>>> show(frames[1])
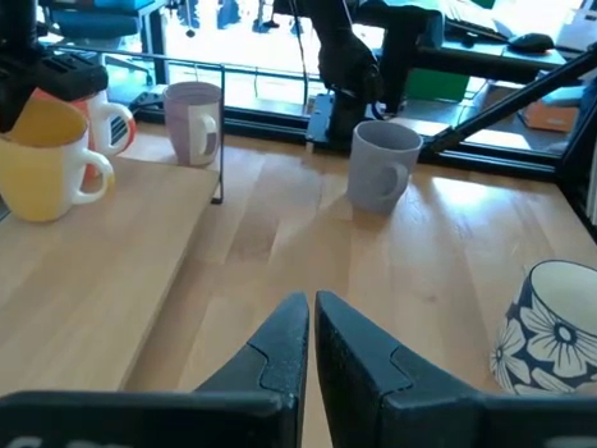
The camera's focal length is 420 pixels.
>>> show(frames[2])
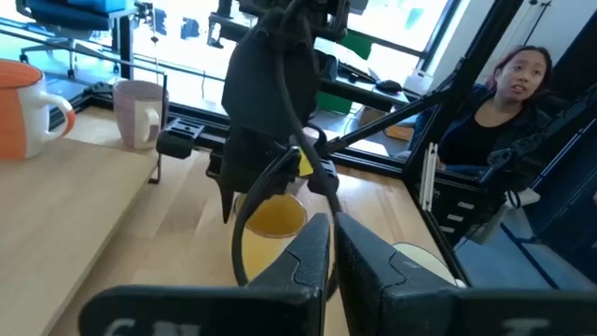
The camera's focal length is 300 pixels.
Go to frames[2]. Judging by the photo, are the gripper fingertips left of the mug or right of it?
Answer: right
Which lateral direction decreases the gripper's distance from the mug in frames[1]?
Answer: left
